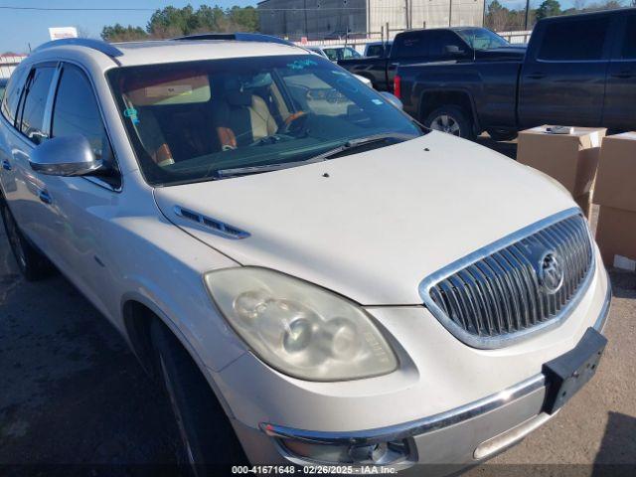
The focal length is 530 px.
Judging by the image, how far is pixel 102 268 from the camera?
2.52 meters

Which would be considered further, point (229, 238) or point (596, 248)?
point (596, 248)

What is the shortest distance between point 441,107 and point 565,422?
19.8 ft

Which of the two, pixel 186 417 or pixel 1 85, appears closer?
pixel 186 417

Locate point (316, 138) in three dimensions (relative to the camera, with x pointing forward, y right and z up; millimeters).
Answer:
(2863, -8, 535)

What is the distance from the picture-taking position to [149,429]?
2725mm

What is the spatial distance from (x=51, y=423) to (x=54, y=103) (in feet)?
5.99

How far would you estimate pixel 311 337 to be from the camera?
1.66 m

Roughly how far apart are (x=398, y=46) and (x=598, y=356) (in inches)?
460

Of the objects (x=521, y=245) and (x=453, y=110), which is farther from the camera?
(x=453, y=110)

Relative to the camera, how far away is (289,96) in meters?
3.35

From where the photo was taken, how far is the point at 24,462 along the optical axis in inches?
101

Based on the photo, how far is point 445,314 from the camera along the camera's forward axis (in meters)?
1.69

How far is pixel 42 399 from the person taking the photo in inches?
119

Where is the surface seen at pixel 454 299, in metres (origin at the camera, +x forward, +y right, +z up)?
(1.72, 0.44, -0.20)

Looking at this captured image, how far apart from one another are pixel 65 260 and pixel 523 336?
266cm

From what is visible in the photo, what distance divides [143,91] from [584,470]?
2673mm

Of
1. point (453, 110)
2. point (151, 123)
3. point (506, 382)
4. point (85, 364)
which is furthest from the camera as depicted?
point (453, 110)

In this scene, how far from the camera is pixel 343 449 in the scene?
159cm

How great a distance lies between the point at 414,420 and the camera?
62.0 inches

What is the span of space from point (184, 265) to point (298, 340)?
0.51 metres

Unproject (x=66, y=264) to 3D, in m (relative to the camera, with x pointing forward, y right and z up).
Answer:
(3.26, -1.54, -0.16)

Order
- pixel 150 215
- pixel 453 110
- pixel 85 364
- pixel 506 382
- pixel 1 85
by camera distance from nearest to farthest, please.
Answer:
pixel 506 382 < pixel 150 215 < pixel 85 364 < pixel 1 85 < pixel 453 110
